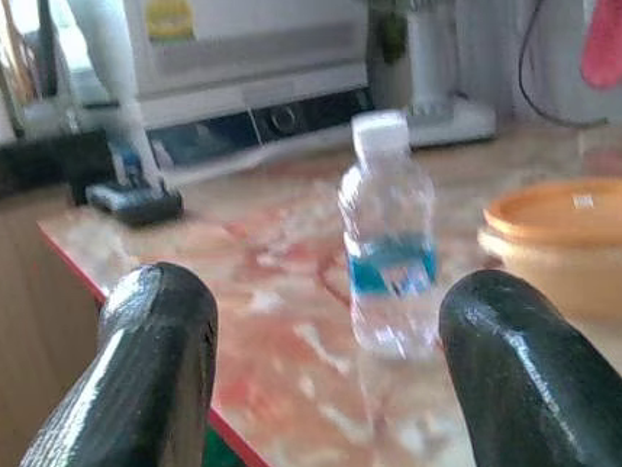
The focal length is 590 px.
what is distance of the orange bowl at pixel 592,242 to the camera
30.7 centimetres
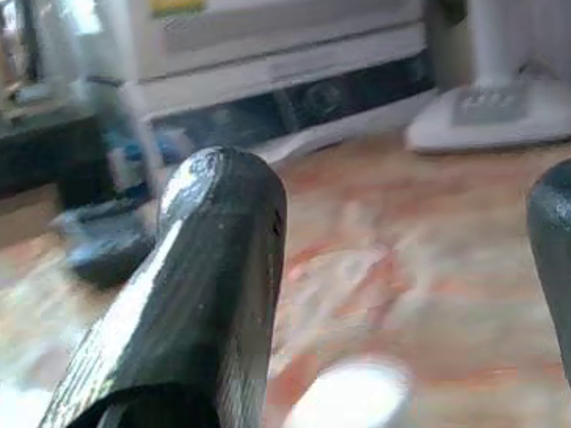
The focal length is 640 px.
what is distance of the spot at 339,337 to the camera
43.9 centimetres
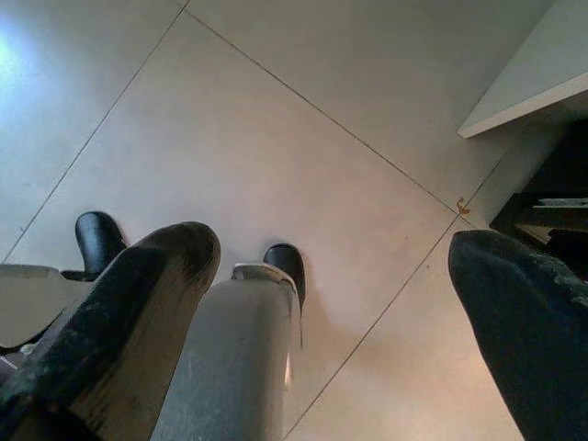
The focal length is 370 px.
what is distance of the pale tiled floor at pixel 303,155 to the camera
59.4 centimetres
